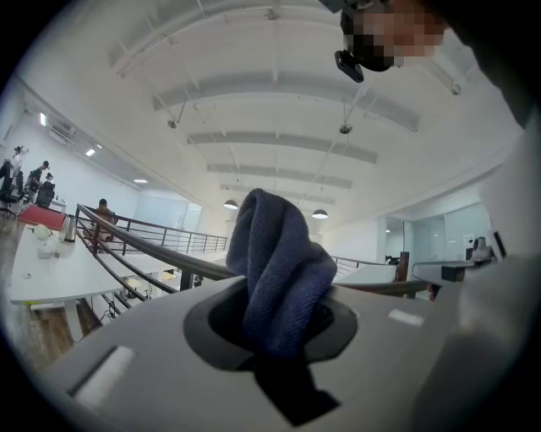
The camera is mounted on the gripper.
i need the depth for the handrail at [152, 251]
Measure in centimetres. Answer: Approximately 48.0 centimetres
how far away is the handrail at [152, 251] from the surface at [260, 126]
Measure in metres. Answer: Approximately 2.725 metres
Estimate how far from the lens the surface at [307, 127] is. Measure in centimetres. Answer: Approximately 212.7 centimetres
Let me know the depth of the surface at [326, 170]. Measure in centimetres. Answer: Approximately 327.3 centimetres
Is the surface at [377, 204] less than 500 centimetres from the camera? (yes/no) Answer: Yes
